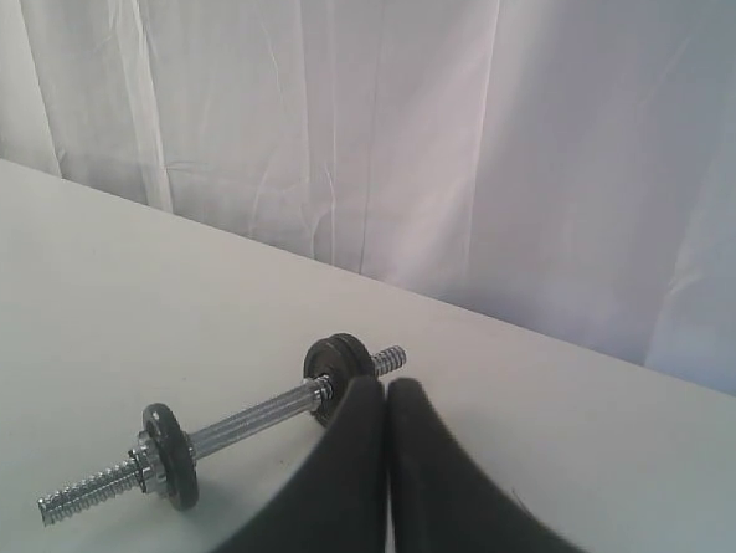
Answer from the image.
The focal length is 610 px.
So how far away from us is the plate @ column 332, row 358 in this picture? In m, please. About 0.573 meters
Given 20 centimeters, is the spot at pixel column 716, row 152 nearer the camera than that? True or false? False
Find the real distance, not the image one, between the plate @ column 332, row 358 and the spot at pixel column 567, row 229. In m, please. About 0.322 meters
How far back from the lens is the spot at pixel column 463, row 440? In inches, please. About 24.2 inches
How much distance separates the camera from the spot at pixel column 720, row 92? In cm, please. About 57.2 centimeters
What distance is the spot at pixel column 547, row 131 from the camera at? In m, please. About 0.662 meters
